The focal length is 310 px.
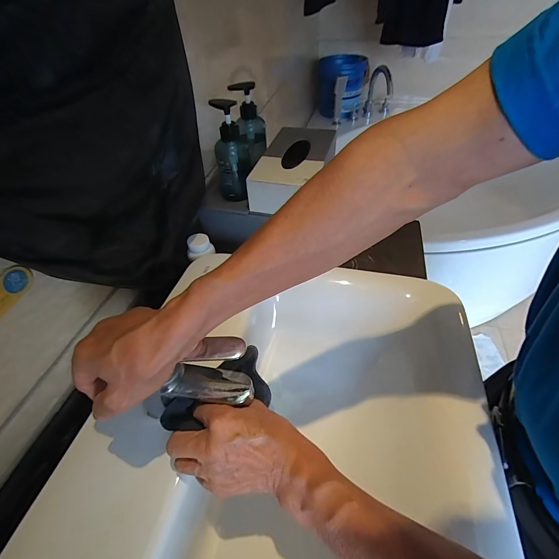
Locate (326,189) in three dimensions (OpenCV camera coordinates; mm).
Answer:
(34, -65, 219)

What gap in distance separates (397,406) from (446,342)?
0.12 metres

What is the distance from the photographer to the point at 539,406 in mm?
238

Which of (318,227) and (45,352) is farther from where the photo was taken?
(45,352)

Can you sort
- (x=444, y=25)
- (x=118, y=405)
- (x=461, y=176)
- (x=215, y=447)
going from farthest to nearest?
(x=444, y=25) → (x=215, y=447) → (x=118, y=405) → (x=461, y=176)

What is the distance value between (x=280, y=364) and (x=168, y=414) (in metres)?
0.22

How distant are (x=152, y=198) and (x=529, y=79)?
40.2cm

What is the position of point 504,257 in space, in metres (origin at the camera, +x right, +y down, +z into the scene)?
(0.756, -0.075, 1.037)

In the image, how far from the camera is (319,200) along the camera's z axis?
22.1 centimetres

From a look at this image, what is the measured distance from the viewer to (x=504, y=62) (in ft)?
0.59

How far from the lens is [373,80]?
5.367ft

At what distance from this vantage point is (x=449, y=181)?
207 millimetres

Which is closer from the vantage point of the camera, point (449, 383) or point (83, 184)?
point (83, 184)

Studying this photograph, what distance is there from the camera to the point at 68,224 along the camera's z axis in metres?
0.28

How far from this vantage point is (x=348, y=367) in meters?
0.49

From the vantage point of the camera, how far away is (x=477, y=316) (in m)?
1.29

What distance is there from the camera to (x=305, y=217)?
0.741 ft

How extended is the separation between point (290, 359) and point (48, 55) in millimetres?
454

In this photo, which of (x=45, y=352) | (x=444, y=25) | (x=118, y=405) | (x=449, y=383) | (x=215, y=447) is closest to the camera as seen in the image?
(x=118, y=405)

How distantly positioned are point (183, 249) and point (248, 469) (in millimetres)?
418

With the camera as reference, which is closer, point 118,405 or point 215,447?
point 118,405

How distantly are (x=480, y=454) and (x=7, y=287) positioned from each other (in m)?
0.50

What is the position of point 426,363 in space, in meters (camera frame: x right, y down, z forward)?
(0.208, 0.118, 0.439)
